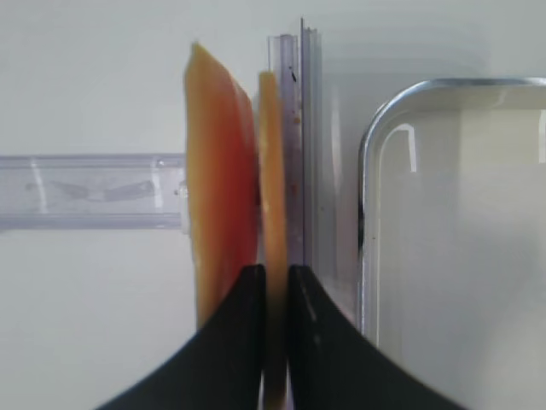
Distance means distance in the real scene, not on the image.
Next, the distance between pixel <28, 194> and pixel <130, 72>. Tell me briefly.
As the crow flies, pixel <28, 194> to pixel <130, 72> is 7.6 cm.
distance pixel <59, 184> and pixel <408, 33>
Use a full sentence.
The actual distance between pixel <59, 184> and pixel <408, 33> is close to 16.9 cm.
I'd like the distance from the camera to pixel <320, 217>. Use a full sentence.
Seen from the camera, pixel <320, 217> lies at a depth of 18.7 cm.
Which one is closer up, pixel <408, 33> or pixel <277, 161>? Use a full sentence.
Comparing pixel <408, 33> with pixel <277, 161>, the nearer to the camera is pixel <277, 161>.
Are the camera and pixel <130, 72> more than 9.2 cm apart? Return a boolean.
true
